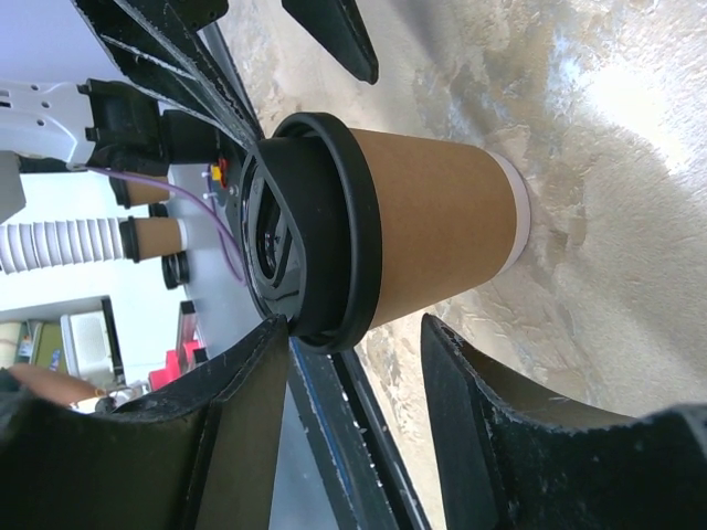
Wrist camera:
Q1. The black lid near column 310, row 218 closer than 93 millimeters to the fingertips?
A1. yes

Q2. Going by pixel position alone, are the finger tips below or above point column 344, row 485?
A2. above

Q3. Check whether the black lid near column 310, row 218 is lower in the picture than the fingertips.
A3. no

